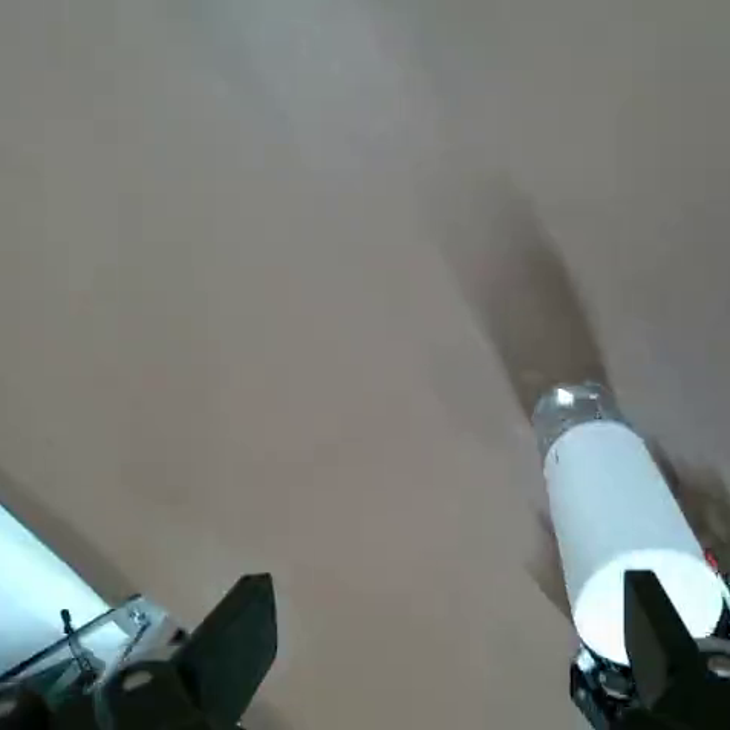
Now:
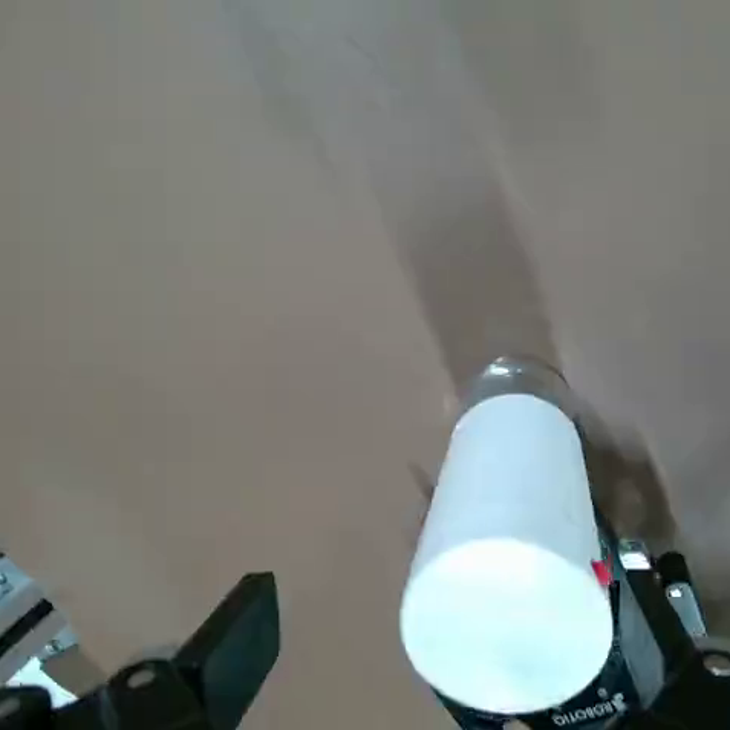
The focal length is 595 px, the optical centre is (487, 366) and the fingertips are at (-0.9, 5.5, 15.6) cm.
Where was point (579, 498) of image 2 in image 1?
[675, 512]
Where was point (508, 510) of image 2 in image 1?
[636, 526]
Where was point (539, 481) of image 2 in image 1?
[646, 499]
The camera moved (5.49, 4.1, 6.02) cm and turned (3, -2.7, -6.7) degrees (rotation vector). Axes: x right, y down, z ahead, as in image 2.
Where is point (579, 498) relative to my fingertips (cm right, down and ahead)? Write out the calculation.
Match in image 1: (675, 512)
Lens distortion: small
Corrected for the turn = (675, 512) rotated by (-3, 2.7, 6.7) degrees = (689, 571)
Disparity in x = 689 - 579 = 110 px
Pixels from centre = 689 - 487 = 202 px
Depth = (focal length * move right - pixels from centre * move ahead) / disparity = (595 * 5.49 - 202 * 6.02) / 110 = (3266.55 - 1216.04) / 110 = 2050.51 / 110 = 18.6 cm
Right of the camera = (x - centre x) * depth / focal length = (579 - 487) * 18.6 / 595 = 2.9 cm
Down from the camera = (y - centre y) * depth / focal length = (498 - 366) * 18.6 / 595 = 4.1 cm
Offset = (right, down, depth) - fingertips = (2.9, 4.1, 18.6) - (-0.9, 5.5, 15.6) = (3.8, -1.4, 3.0) cm
Between the fingers? no
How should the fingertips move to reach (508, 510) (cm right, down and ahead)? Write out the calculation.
Match in image 1: (636, 526)
Lens distortion: small
Corrected for the turn = (636, 526) rotated by (-3, 2.7, 6.7) degrees = (647, 581)
Disparity in x = 647 - 508 = 139 px
Pixels from centre = 647 - 487 = 160 px
Depth = (focal length * move right - pixels from centre * move ahead) / disparity = (595 * 5.49 - 160 * 6.02) / 139 = (3266.55 - 963.2) / 139 = 2303.35 / 139 = 16.6 cm
Right of the camera = (x - centre x) * depth / focal length = (508 - 487) * 16.6 / 595 = 0.6 cm
Down from the camera = (y - centre y) * depth / focal length = (510 - 366) * 16.6 / 595 = 4.0 cm
Offset = (right, down, depth) - fingertips = (0.6, 4.0, 16.6) - (-0.9, 5.5, 15.6) = (1.5, -1.5, 1.0) cm
Between the fingers? maybe
